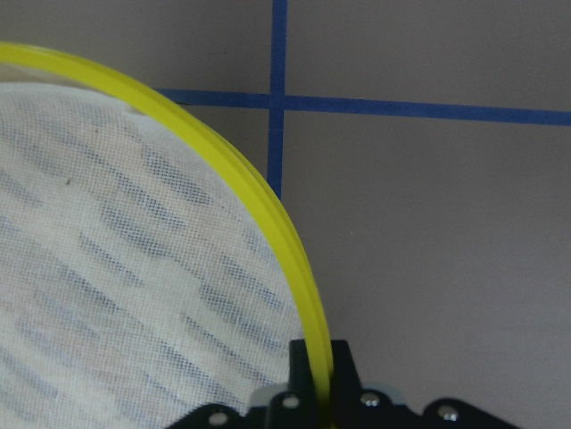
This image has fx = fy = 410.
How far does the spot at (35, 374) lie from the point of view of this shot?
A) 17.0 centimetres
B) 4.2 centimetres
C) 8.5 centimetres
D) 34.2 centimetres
A
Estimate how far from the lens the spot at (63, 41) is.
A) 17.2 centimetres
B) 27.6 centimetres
B
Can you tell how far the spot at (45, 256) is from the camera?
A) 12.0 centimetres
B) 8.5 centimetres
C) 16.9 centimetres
C
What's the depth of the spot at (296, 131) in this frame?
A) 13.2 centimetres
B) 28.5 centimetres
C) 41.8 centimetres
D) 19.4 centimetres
B
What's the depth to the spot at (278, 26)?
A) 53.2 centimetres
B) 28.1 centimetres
B
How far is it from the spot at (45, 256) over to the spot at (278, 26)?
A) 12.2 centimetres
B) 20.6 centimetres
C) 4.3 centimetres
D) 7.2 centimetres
B
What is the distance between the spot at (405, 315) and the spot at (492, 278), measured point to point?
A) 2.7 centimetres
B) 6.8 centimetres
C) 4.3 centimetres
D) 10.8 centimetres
B
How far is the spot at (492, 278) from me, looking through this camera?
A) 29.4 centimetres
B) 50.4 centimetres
A
